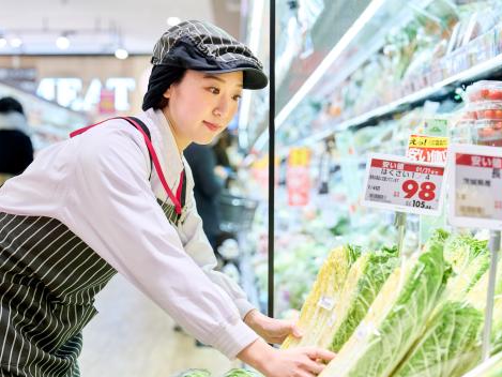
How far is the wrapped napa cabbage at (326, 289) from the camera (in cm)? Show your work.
Endpoints: (348, 244), (298, 344)
Physical size ≈ 22.1 cm
Apparent size = √((348 - 298)² + (344 - 244)²) = 112 px
Focal length ≈ 650 px
Depth = focal length × physical size / apparent size = 650 × 22.1 / 112 = 128.3 cm
